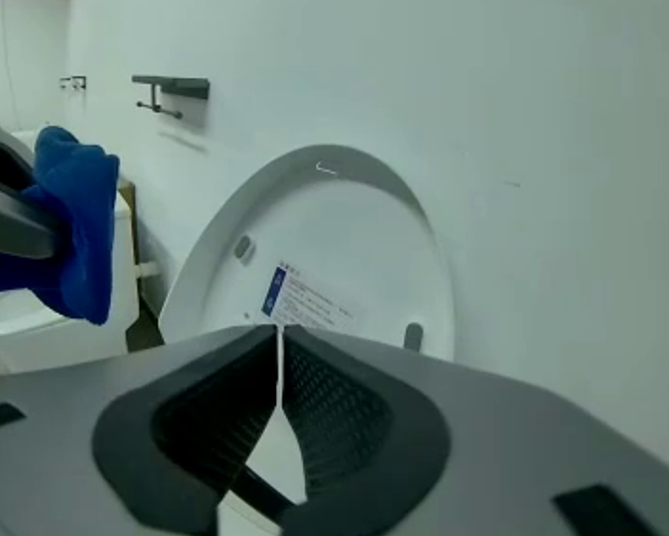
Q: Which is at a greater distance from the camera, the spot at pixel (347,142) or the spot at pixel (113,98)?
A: the spot at pixel (113,98)
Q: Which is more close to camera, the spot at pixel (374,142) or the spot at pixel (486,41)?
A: the spot at pixel (486,41)
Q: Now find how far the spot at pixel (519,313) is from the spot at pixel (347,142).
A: 32 centimetres
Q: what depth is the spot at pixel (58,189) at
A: 10 centimetres
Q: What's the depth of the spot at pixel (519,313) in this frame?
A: 34 centimetres
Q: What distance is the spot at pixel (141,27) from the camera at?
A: 67 centimetres
